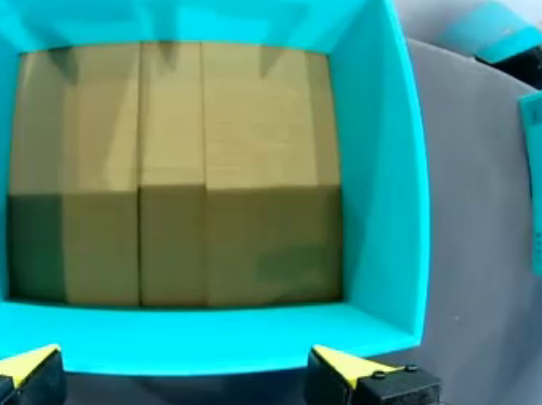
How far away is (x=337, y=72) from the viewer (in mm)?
353

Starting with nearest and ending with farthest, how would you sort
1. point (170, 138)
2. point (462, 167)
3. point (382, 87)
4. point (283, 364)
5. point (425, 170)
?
point (283, 364), point (425, 170), point (382, 87), point (170, 138), point (462, 167)

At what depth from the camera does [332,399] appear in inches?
3.37

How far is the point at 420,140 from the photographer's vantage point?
23.9 centimetres

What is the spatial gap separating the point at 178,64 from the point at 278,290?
25.5 cm

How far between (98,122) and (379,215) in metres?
0.28

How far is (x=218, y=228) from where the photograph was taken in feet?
1.07

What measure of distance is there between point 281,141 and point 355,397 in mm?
295

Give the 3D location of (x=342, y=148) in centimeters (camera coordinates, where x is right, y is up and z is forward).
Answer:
(7.8, 5.8, 35.7)

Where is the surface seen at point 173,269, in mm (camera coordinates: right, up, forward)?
(-92, -65, 313)

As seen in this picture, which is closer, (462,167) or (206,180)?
(206,180)

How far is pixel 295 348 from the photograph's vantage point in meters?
0.22

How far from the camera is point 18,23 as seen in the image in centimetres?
22.8

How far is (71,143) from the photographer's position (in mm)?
294

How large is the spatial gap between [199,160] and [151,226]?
8.0 centimetres

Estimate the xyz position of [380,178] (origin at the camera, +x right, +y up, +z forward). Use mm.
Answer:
(98, 22, 290)

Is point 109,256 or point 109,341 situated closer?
point 109,341

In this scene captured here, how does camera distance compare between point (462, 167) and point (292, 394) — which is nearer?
point (292, 394)

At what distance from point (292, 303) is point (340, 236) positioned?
0.09 metres

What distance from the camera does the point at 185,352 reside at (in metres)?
0.21

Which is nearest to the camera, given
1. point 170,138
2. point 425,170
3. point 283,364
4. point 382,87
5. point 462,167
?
point 283,364

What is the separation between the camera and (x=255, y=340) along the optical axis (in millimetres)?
235

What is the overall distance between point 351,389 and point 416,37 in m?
1.48
